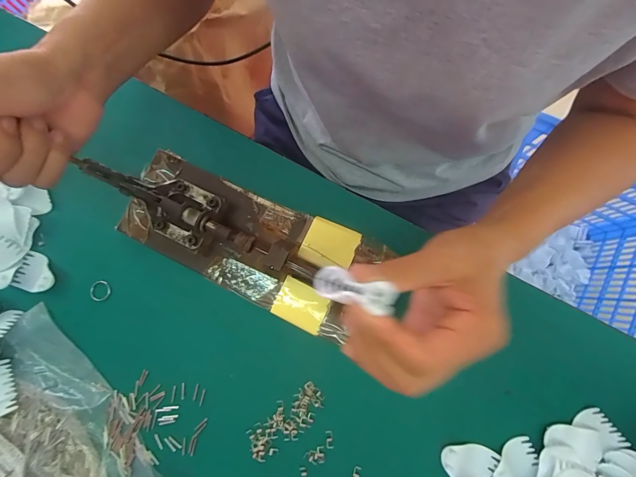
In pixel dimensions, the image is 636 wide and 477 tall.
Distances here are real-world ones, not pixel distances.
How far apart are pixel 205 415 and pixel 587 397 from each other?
1.197 feet

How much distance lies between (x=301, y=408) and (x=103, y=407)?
7.72 inches

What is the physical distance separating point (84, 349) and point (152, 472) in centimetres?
13.8

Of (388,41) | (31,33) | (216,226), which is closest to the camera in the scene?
(388,41)

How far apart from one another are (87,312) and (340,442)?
28.4 centimetres

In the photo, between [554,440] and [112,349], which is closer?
[554,440]

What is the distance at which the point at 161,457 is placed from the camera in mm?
311

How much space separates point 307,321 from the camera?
12.30 inches

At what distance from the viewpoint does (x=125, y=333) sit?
32.8cm

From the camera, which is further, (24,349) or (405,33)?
(24,349)

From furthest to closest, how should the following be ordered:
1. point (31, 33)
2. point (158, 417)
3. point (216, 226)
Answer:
point (31, 33) > point (158, 417) > point (216, 226)

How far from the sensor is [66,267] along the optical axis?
335 millimetres

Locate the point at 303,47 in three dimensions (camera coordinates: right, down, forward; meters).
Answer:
(-0.011, -0.145, 0.242)

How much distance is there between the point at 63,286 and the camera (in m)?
0.330

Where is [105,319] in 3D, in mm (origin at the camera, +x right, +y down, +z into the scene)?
(-219, 83, 330)

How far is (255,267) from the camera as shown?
1.066 feet

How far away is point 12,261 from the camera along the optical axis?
32.8 cm

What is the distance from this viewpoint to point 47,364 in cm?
32.3

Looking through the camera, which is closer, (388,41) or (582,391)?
(388,41)

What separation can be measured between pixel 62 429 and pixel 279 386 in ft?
0.692

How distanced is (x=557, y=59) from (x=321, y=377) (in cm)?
30.6

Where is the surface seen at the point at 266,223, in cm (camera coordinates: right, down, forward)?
(-5.3, -1.5, 32.9)

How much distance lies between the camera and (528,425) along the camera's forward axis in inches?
11.76
